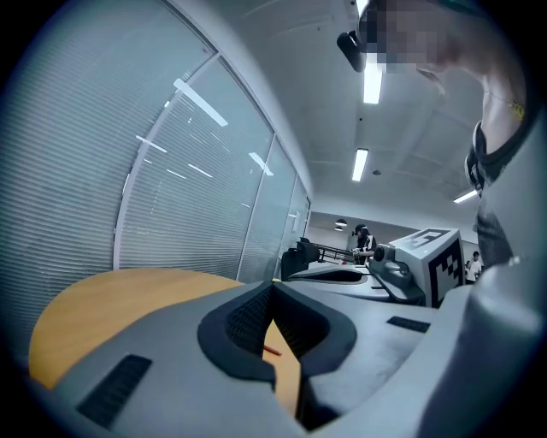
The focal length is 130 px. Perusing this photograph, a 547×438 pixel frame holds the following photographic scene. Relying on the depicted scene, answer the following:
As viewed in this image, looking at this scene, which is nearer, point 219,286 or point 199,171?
point 219,286

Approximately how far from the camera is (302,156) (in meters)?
2.633

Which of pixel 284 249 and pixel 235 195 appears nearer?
pixel 235 195

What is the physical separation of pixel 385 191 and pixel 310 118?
11.085 ft

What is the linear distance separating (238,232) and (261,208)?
0.435 m

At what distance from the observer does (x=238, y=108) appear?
94.9 cm

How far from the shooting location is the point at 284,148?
1.823m

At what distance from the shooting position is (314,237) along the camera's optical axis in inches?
207.00

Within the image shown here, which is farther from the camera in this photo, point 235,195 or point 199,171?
point 235,195

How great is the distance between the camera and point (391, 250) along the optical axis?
119mm

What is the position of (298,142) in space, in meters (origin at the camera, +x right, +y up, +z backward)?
(0.504, 1.535, -2.318)

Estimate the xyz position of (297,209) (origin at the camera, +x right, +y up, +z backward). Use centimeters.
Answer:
(53.1, 23.7, -285.4)

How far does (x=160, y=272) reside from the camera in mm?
569

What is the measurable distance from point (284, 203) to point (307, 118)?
6.216ft

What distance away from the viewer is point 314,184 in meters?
4.181

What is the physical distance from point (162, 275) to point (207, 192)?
2.065 ft

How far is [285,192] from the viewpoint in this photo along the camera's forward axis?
2120 mm

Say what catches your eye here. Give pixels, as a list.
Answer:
- pencil (272,351)
